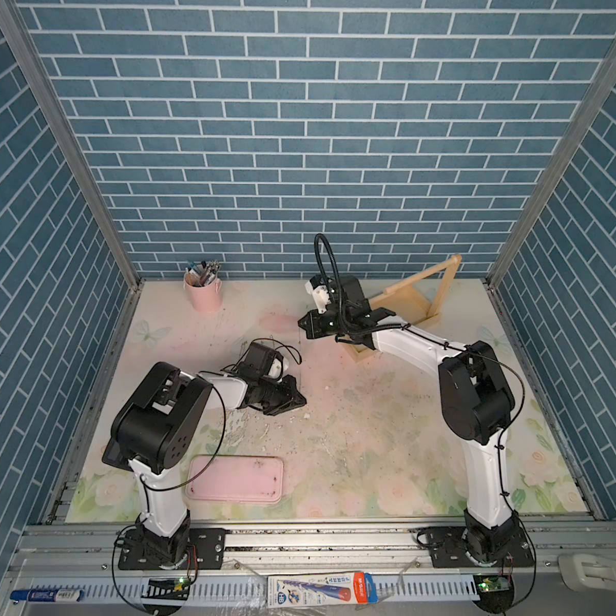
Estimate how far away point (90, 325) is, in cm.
101.7
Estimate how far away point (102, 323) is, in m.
1.085
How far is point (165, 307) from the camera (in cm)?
116.1
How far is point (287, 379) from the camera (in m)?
0.883
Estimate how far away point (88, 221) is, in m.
1.018
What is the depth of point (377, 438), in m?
0.907
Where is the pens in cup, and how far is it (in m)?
(205, 272), 1.023 m
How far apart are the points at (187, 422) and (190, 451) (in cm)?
42.3
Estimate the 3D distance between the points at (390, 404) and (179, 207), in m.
0.784
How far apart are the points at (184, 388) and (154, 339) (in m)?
0.578
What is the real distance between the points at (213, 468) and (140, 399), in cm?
37.4
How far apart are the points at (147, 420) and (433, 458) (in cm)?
65.8
